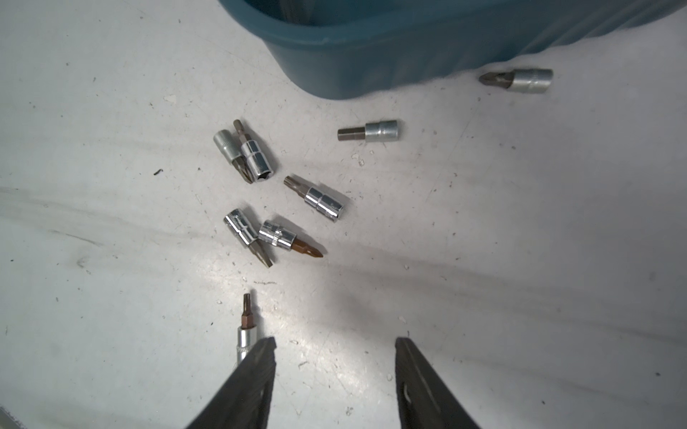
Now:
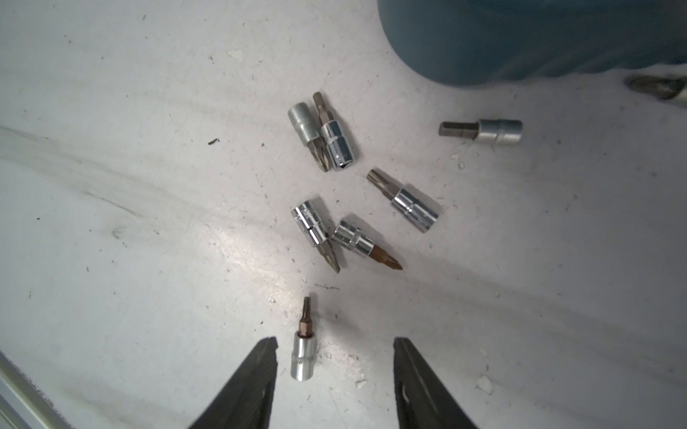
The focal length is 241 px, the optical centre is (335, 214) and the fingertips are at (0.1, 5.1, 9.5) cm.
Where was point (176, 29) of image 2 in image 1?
[121, 85]
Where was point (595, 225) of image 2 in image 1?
[475, 196]
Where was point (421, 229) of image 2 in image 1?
[333, 220]
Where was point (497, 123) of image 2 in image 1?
[378, 124]
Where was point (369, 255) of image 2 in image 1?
[291, 247]
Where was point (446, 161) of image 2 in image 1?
[349, 160]
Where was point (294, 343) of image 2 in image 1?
[238, 336]
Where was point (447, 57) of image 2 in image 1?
[328, 80]
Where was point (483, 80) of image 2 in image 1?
[360, 93]
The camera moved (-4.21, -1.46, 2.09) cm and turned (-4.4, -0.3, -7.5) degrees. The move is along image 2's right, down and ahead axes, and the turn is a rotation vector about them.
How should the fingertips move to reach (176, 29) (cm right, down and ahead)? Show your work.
In image 1: (121, 85)
Lens distortion: small
Corrected for the turn = (121, 85) rotated by (4.4, 0.3, 7.5) degrees = (133, 32)
Parallax in x = 133 - 176 = -43 px
Pixels from centre = 133 - 335 = -202 px
Depth = (focal length × move right - pixels from centre × move ahead) / parallax = (241 × (-4.21) - (-202) × 2.09) / (-43) = (-1014.61 - (-422.18)) / (-43) = -592.43 / (-43) = 13.8 cm
Right of the camera ≈ -9.2 cm
Down from the camera ≈ -10.0 cm
From the fingertips = (right, down, depth) - fingertips = (-9.2, -10.0, 13.8) - (0.1, 5.1, 9.5) = (-9.3, -15.1, 4.3) cm
Would the fingertips close on that exact spot? no
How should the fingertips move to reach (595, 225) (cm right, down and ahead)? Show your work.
In image 1: (475, 196)
Lens distortion: small
Corrected for the turn = (475, 196) rotated by (4.4, 0.3, 7.5) degrees = (480, 196)
Parallax in x = 480 - 595 = -115 px
Pixels from centre = 480 - 335 = 145 px
Depth = (focal length × move right - pixels from centre × move ahead) / parallax = (241 × (-4.21) - 145 × 2.09) / (-115) = (-1014.61 - 303.05) / (-115) = -1317.66 / (-115) = 11.5 cm
Right of the camera = (x - centre x) × depth / focal length = (595 - 335) × 11.5 / 241 = 12.4 cm
Down from the camera = (y - centre y) × depth / focal length = (225 - 214) × 11.5 / 241 = 0.5 cm
From the fingertips = (right, down, depth) - fingertips = (12.4, 0.5, 11.5) - (0.1, 5.1, 9.5) = (12.3, -4.6, 2.0) cm
Would the fingertips close on that exact spot? no
